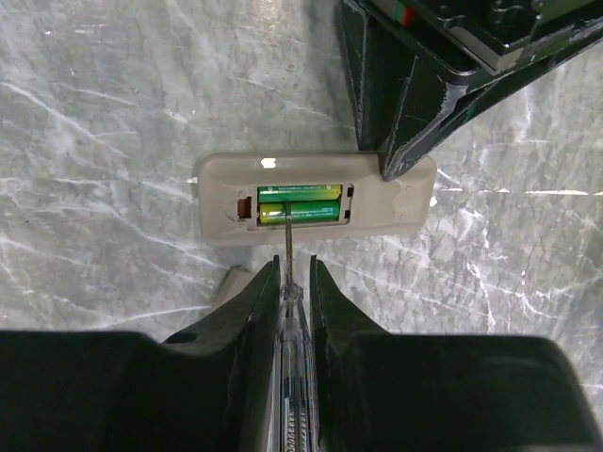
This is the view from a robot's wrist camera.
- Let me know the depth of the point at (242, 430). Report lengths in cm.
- 7.3 centimetres
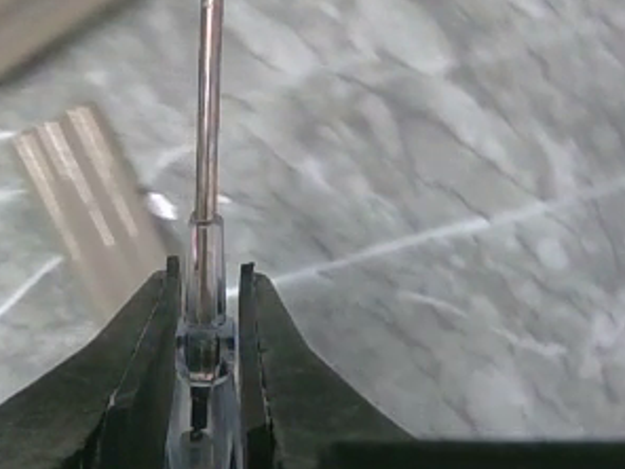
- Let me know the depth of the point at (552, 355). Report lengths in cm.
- 22.2 centimetres
